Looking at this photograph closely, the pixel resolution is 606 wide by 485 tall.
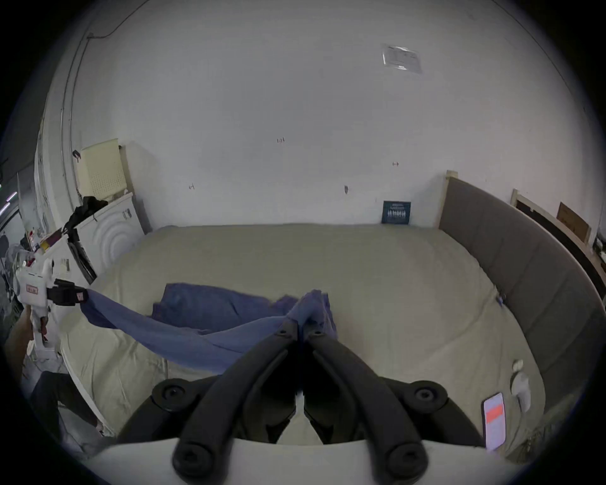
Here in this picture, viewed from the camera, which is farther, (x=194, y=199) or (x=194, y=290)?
(x=194, y=199)

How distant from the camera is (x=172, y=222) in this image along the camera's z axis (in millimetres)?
1105

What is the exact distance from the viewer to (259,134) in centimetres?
82.6

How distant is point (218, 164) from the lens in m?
0.907

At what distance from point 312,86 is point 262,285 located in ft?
3.169

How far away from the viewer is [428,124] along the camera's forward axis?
2.385 ft

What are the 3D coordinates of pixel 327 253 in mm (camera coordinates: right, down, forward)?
(100, 42, 737)

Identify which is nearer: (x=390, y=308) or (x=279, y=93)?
(x=390, y=308)

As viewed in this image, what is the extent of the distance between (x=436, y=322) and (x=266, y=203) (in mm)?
990

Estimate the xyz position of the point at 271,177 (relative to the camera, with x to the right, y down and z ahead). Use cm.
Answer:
(-17.5, -36.6, 95.0)

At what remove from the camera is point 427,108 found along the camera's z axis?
67.5 centimetres

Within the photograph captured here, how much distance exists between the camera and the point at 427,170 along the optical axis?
2.850ft

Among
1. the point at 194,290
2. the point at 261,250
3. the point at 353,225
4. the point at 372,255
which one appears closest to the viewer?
the point at 194,290

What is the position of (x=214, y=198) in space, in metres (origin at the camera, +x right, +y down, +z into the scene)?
(-0.553, -0.280, 1.015)

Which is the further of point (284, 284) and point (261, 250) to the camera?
point (261, 250)

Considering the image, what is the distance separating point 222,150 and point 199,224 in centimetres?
53.2

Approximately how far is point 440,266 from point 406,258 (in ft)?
0.485

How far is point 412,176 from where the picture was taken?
2.955ft

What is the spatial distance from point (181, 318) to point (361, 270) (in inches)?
24.42

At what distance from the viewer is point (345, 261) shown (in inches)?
26.50

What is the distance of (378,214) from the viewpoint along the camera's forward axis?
3.409 ft

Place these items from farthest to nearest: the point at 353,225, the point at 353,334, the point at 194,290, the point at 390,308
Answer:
the point at 353,225 > the point at 194,290 > the point at 390,308 > the point at 353,334

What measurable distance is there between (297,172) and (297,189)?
96mm
